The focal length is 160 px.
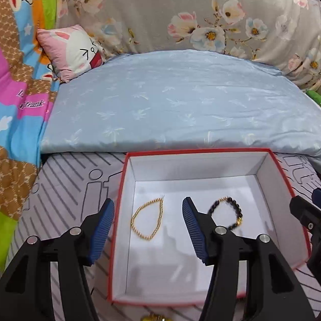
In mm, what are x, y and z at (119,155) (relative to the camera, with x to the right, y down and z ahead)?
(-78, -10, 291)

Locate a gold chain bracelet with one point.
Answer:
(147, 220)

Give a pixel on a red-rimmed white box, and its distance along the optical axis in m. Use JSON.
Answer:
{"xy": [123, 193], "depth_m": 0.176}

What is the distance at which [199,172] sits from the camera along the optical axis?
0.24 m

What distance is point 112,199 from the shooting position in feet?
0.75

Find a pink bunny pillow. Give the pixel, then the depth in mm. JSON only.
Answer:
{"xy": [73, 53], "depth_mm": 533}

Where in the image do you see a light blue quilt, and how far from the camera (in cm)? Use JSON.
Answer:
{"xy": [185, 109], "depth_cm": 33.8}

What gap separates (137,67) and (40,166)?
1.905 ft

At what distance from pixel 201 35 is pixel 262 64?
452 millimetres

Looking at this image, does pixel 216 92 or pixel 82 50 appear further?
pixel 82 50

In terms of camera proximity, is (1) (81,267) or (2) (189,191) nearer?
(1) (81,267)

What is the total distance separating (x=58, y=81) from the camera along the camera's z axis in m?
0.53

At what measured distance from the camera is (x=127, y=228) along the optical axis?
182 millimetres

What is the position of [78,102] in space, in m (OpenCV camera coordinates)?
(-0.240, -0.174, 0.392)

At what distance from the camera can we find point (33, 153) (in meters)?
0.26

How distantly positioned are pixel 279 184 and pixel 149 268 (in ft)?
0.70

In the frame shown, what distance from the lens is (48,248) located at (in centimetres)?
5.7

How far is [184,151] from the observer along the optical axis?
21.1 centimetres

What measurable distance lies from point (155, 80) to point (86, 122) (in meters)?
0.28

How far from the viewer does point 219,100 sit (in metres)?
0.38

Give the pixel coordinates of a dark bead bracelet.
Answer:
(233, 210)

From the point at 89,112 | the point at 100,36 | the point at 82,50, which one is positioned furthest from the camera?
the point at 100,36
